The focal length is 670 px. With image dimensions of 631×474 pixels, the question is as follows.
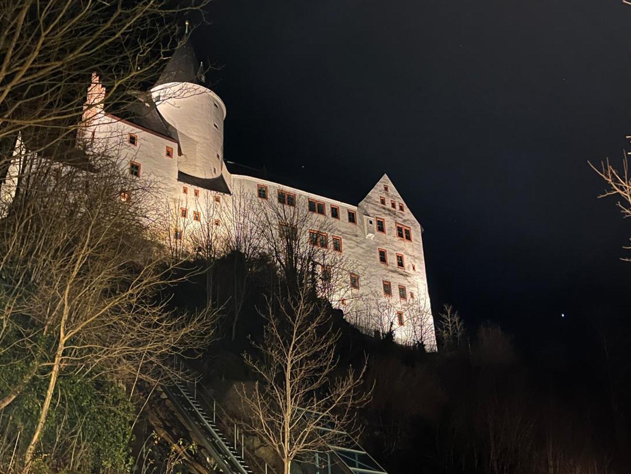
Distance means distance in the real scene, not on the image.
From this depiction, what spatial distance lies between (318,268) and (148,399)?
26.5 m

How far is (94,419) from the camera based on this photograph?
536 inches

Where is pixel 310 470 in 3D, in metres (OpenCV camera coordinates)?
(-0.11, 5.49, 15.51)

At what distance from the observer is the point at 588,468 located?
35997mm

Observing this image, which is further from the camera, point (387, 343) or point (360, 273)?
point (360, 273)

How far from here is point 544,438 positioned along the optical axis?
1406 inches

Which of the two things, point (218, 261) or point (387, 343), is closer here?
point (218, 261)

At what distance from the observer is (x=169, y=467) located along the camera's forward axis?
13.1 metres

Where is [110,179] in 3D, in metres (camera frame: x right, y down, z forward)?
(-4.91, -1.37, 15.93)

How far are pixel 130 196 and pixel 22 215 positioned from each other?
263cm

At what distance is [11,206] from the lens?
1464cm

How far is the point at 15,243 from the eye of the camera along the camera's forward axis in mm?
13589

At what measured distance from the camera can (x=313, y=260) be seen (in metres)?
41.1

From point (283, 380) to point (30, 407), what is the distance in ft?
37.4

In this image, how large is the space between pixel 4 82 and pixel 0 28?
874 mm

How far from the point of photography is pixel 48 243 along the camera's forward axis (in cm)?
1405

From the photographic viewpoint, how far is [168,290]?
29.8 metres

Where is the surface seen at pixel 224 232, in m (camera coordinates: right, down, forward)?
(-6.24, -0.31, 45.68)

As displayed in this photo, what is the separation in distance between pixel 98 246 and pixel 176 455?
5667mm

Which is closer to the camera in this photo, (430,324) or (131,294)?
(131,294)

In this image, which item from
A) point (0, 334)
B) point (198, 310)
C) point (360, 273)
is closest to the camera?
point (0, 334)

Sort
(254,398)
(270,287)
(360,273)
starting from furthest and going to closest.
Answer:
(360,273) → (270,287) → (254,398)

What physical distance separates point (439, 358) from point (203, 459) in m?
27.6
